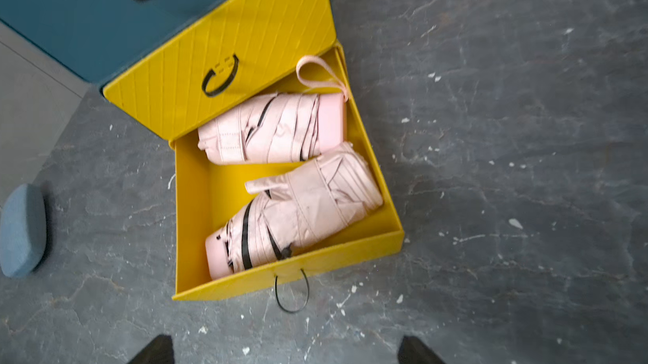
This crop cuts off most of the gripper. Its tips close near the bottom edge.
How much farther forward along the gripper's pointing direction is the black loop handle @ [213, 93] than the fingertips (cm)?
approximately 14.8 centimeters
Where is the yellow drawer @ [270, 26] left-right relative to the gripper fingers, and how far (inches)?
left: 0.6 inches
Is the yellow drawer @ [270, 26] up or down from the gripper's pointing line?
up
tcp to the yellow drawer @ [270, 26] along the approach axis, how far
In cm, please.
approximately 16.8 centimeters
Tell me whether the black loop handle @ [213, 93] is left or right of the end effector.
left
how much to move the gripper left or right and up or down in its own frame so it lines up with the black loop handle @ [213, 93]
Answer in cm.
left: 5.9 centimeters, up: 6.4 centimeters
